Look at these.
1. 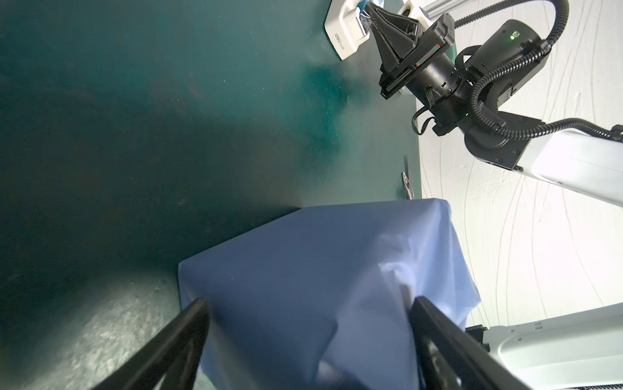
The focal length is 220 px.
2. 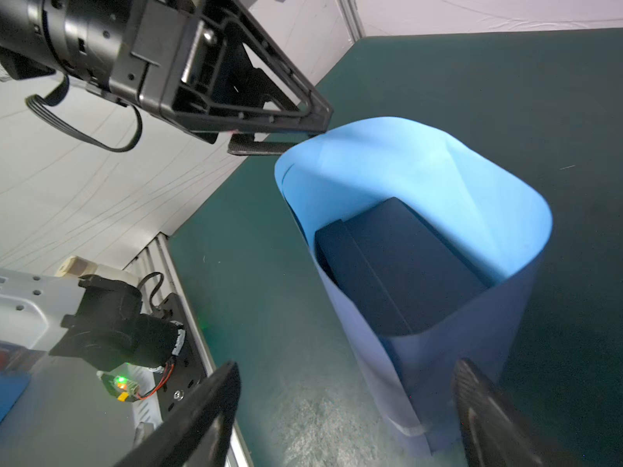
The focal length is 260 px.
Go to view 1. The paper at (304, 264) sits 10.6 cm from the camera.
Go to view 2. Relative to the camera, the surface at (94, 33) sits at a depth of 16.1 cm.
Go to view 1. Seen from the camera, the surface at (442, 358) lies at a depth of 8.0 cm.
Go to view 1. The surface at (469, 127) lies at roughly 27.5 cm from the camera.
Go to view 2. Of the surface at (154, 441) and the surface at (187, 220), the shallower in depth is the surface at (154, 441).
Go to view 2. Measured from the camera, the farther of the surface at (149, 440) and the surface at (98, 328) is the surface at (98, 328).
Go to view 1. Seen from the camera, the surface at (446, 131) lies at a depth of 30.4 cm.
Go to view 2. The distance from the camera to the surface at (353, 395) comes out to 27.6 cm.
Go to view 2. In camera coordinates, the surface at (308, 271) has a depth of 39.0 cm.
